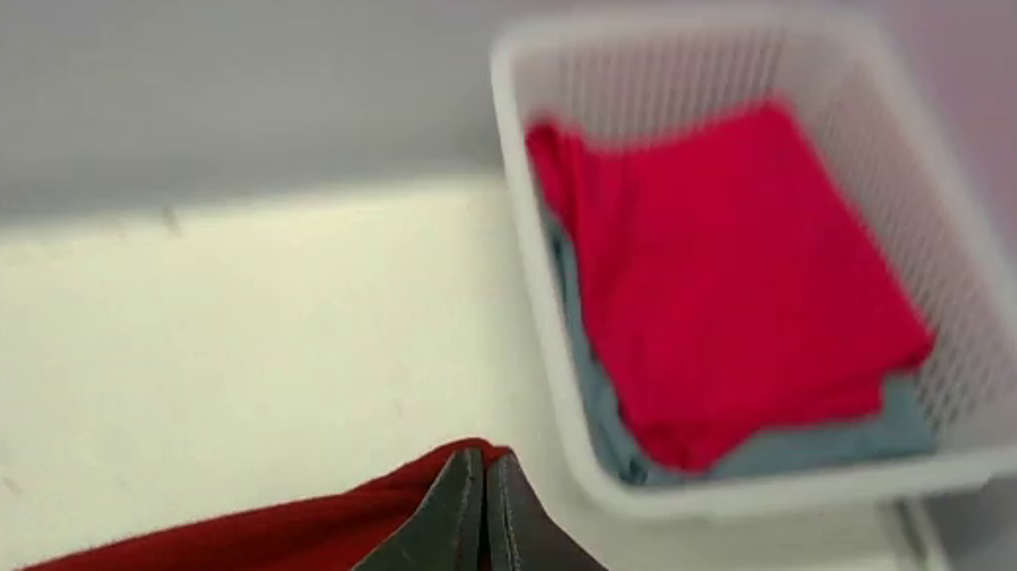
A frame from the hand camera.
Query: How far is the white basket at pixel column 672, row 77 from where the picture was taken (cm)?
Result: 56.3 centimetres
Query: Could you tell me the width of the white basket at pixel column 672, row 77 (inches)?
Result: 10.8 inches
